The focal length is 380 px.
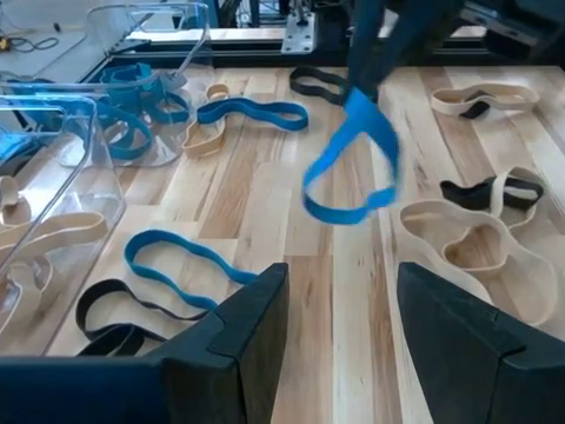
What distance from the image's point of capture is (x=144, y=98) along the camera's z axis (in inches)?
18.50

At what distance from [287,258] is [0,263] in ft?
0.749

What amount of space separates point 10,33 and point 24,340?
4.188m

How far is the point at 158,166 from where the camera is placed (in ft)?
1.475

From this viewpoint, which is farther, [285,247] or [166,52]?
[166,52]

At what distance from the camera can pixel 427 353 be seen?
8.3cm

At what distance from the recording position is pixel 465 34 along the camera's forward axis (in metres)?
0.630

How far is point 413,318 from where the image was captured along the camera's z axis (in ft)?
0.297

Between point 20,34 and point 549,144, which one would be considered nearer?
point 549,144

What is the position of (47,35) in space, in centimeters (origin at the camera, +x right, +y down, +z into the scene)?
(-200.2, -150.8, 342.2)

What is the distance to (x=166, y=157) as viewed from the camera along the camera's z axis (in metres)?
0.459

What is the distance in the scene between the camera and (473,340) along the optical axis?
2.52 inches

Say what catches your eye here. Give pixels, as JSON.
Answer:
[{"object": "bright blue band", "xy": [349, 165]}]

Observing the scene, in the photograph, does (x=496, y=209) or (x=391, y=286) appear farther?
(x=496, y=209)

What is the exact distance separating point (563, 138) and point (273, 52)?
437 millimetres

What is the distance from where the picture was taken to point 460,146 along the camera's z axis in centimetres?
43.4

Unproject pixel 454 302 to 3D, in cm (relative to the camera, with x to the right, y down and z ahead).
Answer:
(3.6, 1.9, 7.6)

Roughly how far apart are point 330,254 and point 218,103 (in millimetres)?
279
